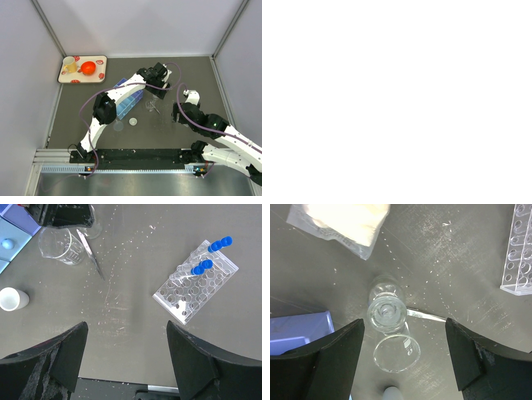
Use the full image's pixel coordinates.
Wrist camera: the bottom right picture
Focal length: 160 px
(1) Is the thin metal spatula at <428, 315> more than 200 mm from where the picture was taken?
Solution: Yes
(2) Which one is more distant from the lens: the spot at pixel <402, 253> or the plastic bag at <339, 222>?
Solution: My answer is the spot at pixel <402, 253>.
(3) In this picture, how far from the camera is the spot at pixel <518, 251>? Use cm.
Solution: It's roughly 21.8 cm from the lens.
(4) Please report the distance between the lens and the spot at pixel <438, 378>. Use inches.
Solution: 12.5 in, roughly.
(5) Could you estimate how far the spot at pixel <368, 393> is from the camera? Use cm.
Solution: It's about 30.7 cm away.
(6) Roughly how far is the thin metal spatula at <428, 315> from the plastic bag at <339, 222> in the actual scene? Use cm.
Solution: It comes to 17.9 cm.
